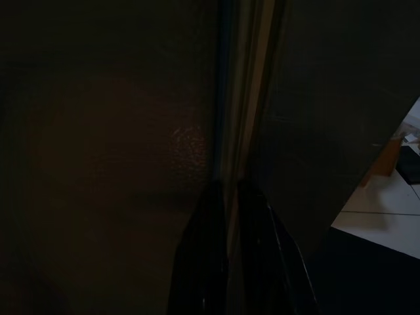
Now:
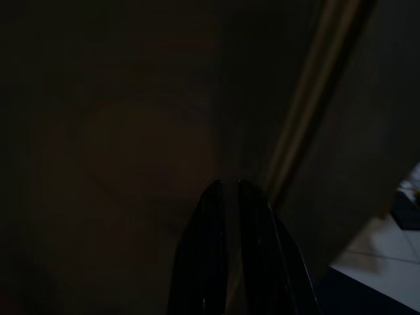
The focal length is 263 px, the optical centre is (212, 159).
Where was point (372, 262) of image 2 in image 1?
[379, 219]
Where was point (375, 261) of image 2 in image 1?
[382, 218]
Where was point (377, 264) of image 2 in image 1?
[385, 221]
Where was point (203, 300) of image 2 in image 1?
on the gripper
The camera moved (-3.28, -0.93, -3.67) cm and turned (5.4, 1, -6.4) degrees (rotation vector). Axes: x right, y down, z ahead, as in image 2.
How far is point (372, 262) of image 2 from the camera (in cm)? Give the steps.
In image 1: (379, 219)
Lens distortion: small
Without the rotation = (379, 219) rotated by (-5.4, -1, 6.4) degrees = (368, 263)
Parallax in x = 368 − 372 = -4 px, too small to triangulate
Depth ≈ 89.9 cm
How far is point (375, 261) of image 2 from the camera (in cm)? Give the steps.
In image 1: (382, 218)
Lens distortion: small
Without the rotation = (382, 218) rotated by (-5.4, -1, 6.4) degrees = (371, 263)
Parallax in x = 371 − 375 = -4 px, too small to triangulate
Depth ≈ 90.2 cm
